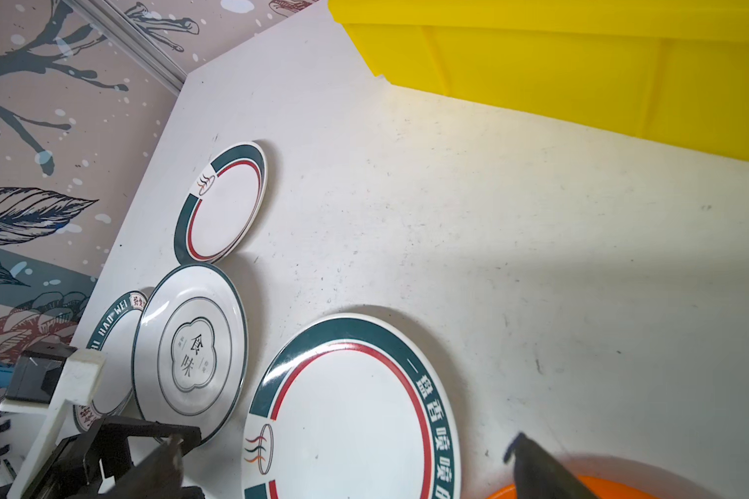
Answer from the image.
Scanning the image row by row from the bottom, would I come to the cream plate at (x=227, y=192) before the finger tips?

No.

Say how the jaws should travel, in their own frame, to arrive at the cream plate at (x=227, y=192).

You'd move 6.5 inches to the left, 1.4 inches down and 15.8 inches forward.

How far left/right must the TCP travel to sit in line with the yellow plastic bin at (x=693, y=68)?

6.4 inches to the right, roughly.

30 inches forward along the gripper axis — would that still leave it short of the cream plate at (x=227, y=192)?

no

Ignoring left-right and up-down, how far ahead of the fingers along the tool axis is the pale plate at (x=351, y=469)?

About 3.6 inches, forward only.

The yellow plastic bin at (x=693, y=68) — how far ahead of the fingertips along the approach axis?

Approximately 4.5 inches.

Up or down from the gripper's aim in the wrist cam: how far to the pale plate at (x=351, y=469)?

About 5.7 inches down.

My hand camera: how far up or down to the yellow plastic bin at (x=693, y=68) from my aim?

Go 3.7 inches up.

